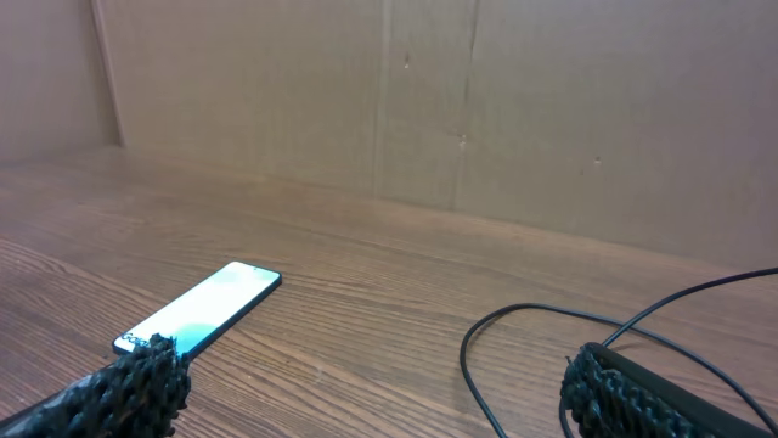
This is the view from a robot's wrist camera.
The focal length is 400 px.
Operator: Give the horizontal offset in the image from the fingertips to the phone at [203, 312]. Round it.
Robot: left: 0.18 metres
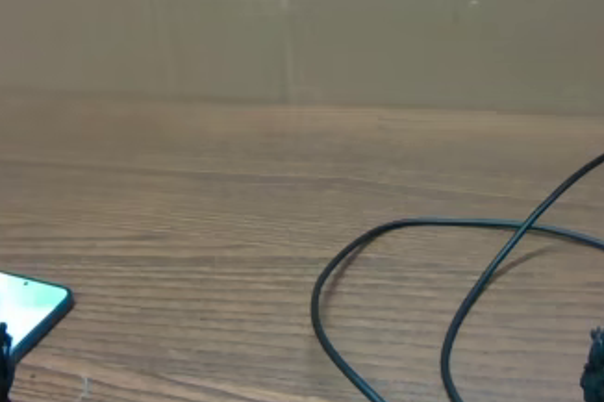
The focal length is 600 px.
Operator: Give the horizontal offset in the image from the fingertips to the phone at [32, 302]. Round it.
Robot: left: 0.18 metres
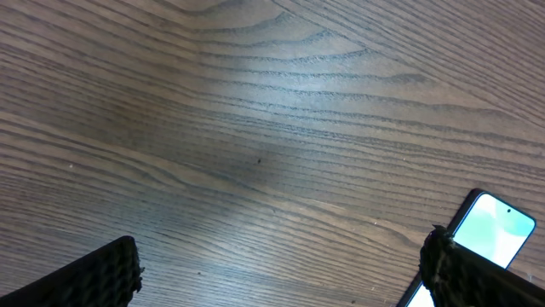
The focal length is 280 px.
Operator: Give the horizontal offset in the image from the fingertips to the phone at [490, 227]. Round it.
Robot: right: 0.19 metres
